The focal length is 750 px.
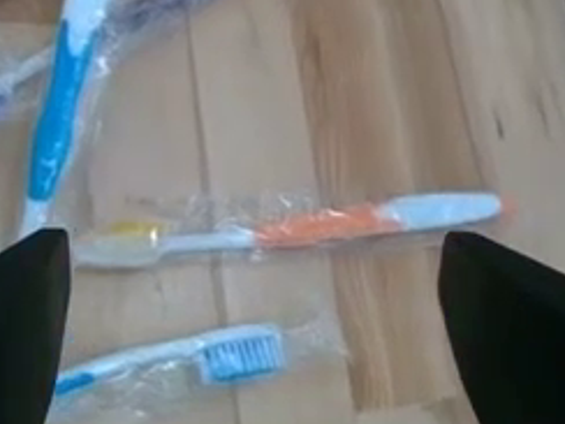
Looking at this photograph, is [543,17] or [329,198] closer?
[329,198]

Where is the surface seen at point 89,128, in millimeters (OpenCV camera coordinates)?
(-67, -29, 255)

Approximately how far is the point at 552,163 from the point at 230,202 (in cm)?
15.6

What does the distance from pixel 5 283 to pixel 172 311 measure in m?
0.173

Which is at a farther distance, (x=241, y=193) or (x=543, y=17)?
(x=543, y=17)

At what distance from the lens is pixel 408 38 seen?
0.326 m

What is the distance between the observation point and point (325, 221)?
11.34 inches

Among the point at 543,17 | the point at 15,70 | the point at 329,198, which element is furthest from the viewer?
the point at 543,17

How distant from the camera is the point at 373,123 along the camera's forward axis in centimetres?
30.8

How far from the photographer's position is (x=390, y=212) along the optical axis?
0.982ft

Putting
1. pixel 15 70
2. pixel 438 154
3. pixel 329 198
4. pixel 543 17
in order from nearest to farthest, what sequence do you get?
pixel 15 70, pixel 329 198, pixel 438 154, pixel 543 17

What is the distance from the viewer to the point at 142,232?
0.832 feet

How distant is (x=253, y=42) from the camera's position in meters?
0.291

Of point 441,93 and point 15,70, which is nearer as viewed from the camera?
point 15,70

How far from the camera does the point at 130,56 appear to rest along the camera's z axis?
267 millimetres

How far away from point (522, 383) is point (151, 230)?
0.591 ft

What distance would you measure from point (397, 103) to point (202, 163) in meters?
0.092

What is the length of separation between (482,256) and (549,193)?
0.257 metres

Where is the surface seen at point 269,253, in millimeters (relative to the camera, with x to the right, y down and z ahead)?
(-5, 14, 276)

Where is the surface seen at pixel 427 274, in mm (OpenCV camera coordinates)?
(55, 23, 304)

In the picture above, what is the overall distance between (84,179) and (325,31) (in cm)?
12.0

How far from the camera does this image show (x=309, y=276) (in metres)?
0.281

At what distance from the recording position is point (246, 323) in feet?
0.875
